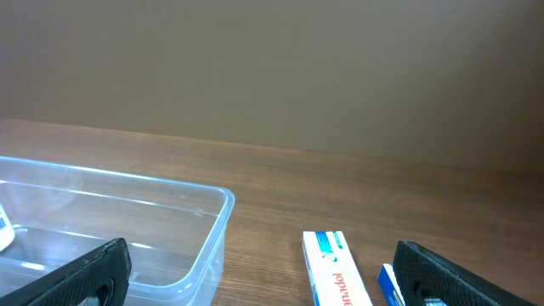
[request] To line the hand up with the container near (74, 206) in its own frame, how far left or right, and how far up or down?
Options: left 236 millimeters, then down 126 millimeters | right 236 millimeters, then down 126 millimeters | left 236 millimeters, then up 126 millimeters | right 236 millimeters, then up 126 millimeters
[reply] left 236 millimeters, then down 126 millimeters
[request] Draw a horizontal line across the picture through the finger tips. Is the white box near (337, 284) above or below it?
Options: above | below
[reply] below
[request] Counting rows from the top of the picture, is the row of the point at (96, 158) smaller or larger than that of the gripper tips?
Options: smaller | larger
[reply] smaller
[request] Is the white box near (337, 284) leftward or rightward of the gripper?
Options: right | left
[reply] right
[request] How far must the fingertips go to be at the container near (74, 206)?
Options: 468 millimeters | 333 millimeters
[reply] 333 millimeters
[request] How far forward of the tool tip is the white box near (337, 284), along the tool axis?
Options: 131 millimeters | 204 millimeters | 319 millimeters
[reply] 131 millimeters
